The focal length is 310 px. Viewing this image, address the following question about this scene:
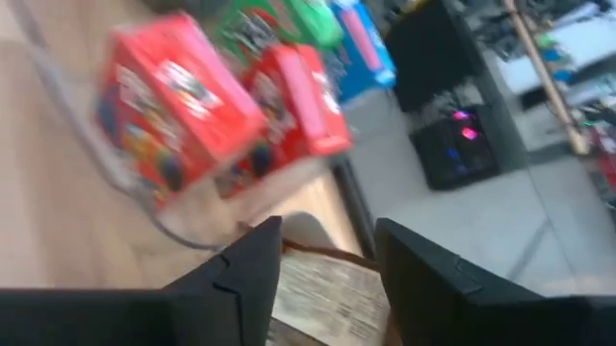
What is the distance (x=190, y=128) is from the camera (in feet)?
0.49

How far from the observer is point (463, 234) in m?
2.49

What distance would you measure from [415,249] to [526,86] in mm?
2836

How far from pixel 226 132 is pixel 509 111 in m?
2.56

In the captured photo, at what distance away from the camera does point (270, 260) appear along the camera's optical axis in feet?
0.31

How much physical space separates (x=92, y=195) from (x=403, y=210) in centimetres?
202.1

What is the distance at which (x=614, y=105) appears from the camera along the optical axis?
6.361 feet

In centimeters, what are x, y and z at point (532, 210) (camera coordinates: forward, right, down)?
(370.2, 271.3, 42.3)

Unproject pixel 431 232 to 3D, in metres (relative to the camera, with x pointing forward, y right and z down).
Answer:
(2.203, 0.889, 0.407)

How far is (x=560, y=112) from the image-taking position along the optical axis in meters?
1.98

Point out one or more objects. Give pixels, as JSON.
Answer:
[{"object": "packet", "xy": [327, 294]}]

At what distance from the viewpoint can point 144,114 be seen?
0.16 metres

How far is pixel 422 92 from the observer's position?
7.592ft

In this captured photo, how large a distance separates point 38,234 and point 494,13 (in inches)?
113.18

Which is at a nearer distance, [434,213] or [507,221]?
[434,213]

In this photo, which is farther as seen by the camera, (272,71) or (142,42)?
(272,71)

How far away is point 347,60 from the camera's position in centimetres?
26.9

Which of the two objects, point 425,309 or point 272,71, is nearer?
point 425,309
